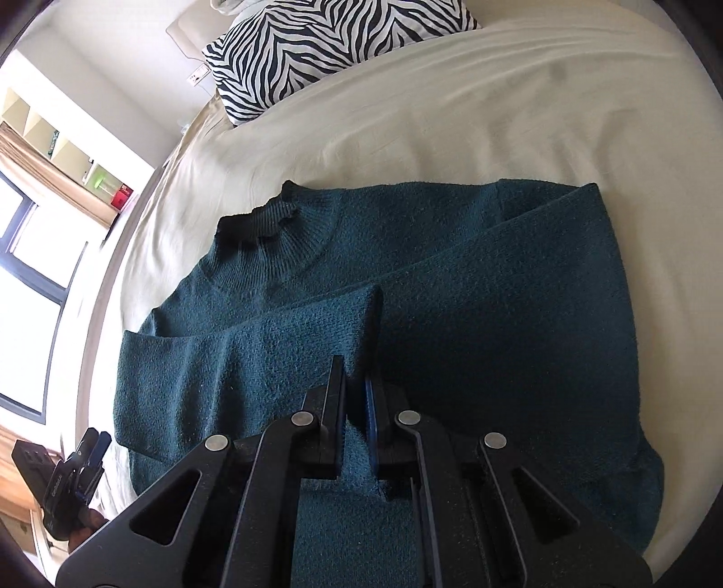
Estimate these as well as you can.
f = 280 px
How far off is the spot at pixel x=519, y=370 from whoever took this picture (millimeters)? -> 110 millimeters
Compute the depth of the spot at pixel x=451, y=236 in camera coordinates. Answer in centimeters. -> 15.9 centimeters
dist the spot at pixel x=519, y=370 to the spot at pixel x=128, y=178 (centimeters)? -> 230.5 centimeters
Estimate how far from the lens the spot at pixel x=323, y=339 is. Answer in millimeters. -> 151 millimeters
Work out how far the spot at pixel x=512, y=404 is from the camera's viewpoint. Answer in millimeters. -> 106 millimeters
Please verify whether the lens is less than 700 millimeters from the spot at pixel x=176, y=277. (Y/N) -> Y
